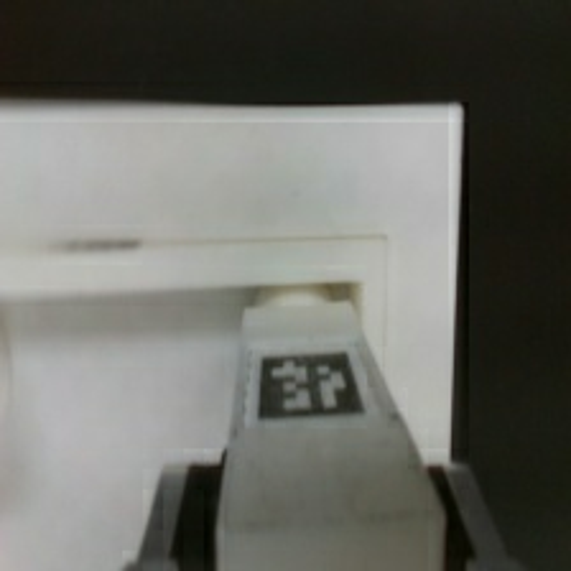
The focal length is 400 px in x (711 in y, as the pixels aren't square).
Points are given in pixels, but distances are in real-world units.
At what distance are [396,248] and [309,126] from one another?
0.03 meters

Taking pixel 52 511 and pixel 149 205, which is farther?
pixel 52 511

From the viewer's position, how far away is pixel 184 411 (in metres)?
0.15

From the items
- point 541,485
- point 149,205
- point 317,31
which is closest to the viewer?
point 149,205

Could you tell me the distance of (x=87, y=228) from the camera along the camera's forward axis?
113mm

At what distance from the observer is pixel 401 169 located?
0.375 feet

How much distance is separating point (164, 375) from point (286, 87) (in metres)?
0.07

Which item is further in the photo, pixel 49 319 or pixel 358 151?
pixel 49 319

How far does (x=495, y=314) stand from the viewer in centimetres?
14.8

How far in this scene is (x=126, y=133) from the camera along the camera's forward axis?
0.361 feet

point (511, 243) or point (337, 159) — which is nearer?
point (337, 159)

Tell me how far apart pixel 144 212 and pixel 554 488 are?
16.1cm

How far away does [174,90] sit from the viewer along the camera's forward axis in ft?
0.44

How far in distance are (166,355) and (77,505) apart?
0.05 metres

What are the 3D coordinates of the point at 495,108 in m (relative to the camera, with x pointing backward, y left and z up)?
(-0.140, -0.071, 0.034)

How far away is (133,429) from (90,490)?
22 millimetres

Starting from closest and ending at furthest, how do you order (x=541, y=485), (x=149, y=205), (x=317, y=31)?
(x=149, y=205) < (x=317, y=31) < (x=541, y=485)

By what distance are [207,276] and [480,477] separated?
0.372 ft

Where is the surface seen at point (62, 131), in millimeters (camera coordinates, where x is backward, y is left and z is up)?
(-110, 62, 23)

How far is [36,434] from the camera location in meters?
0.15

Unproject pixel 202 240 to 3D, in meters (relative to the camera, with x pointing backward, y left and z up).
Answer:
(-0.115, 0.025, 0.006)

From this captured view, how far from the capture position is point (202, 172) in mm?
112

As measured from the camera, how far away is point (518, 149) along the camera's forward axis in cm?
14.2
